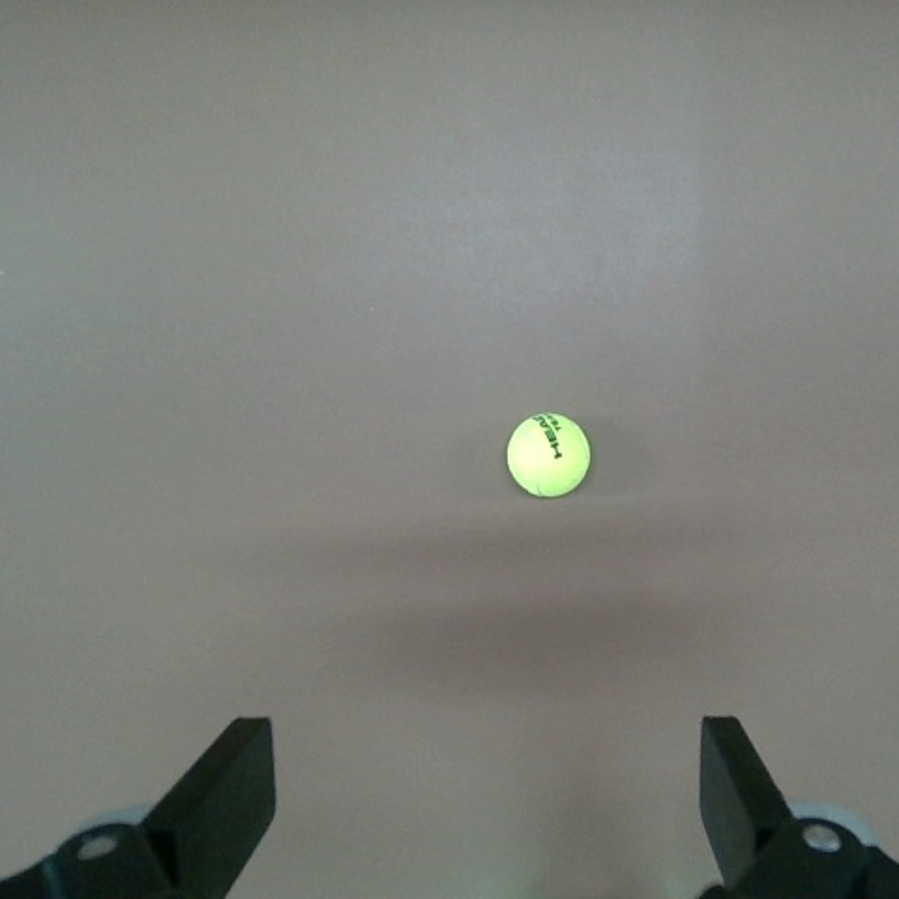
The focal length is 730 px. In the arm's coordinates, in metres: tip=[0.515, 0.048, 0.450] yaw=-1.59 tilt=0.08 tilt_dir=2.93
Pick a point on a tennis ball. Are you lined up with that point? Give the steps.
Tennis ball: at (549, 454)
Where the gripper would land: (531, 450)
Error right in the image ≈ 0.014 m
Error up in the image ≈ -0.003 m
Image right, in the arm's axes = (cos(yaw), sin(yaw)) = (cos(-1.59), sin(-1.59)) = (-0.019, -1.000)
Image up, in the arm's axes = (-sin(yaw), cos(yaw)) = (1.000, -0.019)
Move = error right × image right + error up × image up = 0.014 × (-0.019, -1.000) + (-0.003) × (1.000, -0.019) = (-0.003, -0.014) m
New position = tip + move = (0.515, 0.048) + (-0.003, -0.014) = (0.512, 0.034) m
Distance to move = √((-0.003)² + (-0.014)²) = 0.014 m
Lined up (within 0.02 m)? 0.014 < 0.02, so yes
